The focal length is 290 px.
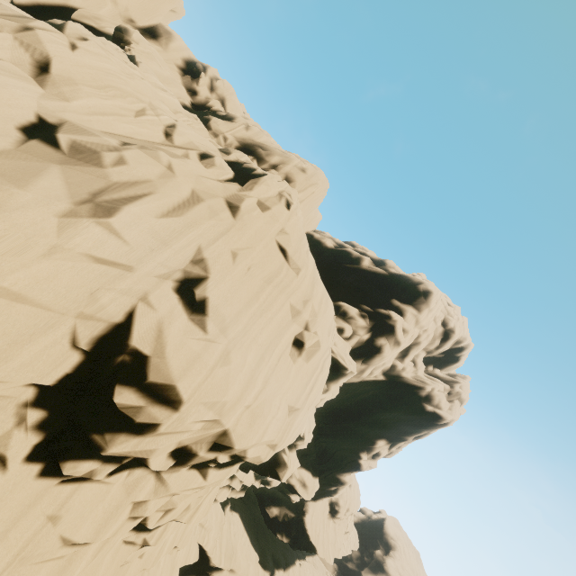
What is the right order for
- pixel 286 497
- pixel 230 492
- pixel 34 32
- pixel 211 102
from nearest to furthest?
pixel 34 32
pixel 211 102
pixel 230 492
pixel 286 497

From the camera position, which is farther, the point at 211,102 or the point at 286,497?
the point at 286,497

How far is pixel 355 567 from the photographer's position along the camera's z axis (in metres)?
78.4

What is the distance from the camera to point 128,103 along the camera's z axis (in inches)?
468

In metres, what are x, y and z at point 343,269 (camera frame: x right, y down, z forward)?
(5.86, -1.95, 30.52)

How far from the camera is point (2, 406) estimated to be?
7.11 m

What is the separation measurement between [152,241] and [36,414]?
5380 mm

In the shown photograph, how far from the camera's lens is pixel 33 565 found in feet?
25.3

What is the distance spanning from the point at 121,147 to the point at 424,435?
1789 inches

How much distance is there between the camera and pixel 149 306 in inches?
344

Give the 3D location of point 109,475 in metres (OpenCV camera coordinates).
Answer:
(-5.44, 5.72, 8.77)

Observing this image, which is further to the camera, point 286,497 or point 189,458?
point 286,497

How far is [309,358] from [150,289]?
25.9 ft

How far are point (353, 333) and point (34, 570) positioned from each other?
75.7 ft

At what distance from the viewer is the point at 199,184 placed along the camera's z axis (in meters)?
10.6

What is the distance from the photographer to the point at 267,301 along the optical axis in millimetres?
11656

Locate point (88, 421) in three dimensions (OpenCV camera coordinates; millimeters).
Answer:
(-5570, 3734, 8047)

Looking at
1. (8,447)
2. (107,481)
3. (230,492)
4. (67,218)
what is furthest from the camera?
(230,492)

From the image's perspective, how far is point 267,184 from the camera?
555 inches

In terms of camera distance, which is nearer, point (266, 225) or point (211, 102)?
point (266, 225)

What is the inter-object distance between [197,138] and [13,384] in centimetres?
1282

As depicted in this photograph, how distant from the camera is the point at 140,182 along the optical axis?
864 cm

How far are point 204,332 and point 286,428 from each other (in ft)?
19.8
